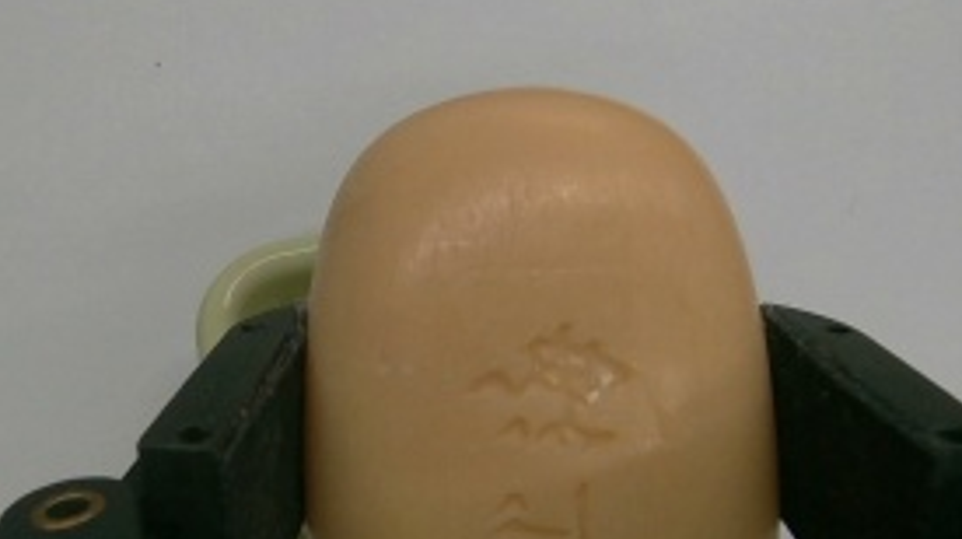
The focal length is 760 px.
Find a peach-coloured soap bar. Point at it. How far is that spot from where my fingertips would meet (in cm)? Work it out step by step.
Where the fingertips would meet: pixel (519, 365), depth: about 11.4 cm
Peach-coloured soap bar: pixel (540, 453), depth: about 7.7 cm
Forward = object depth - fingertip depth = 7.7 - 11.4 = -3.7 cm
Right of the fingertips: about -0.1 cm
Down from the fingertips: about 0.6 cm
Distance = sqrt(forward^2 + right^2 + down^2) = sqrt((-3.7)^2 + (-0.1)^2 + 0.6^2) = 3.7 cm
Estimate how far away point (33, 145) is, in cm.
21.6
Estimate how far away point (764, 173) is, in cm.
22.2
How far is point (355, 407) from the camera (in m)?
0.081
